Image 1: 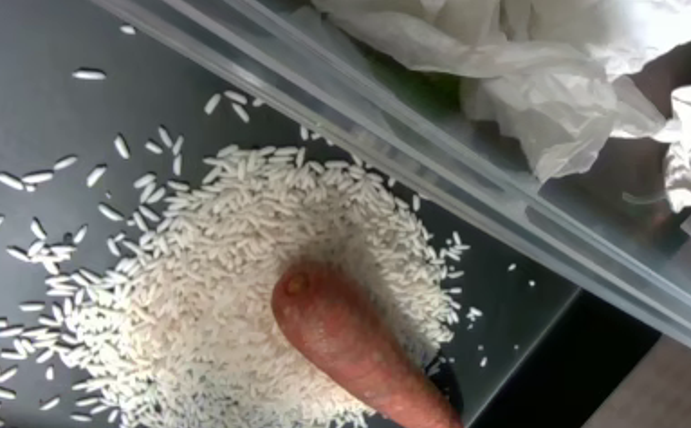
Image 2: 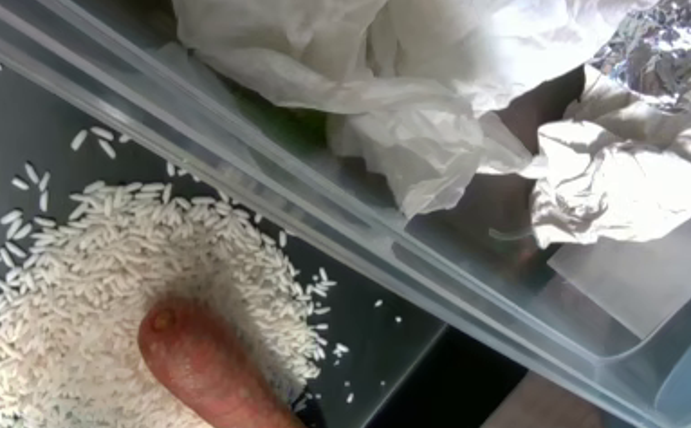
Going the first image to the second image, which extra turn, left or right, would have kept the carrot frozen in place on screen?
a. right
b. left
b.

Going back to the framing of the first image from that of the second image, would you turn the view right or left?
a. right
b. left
b.

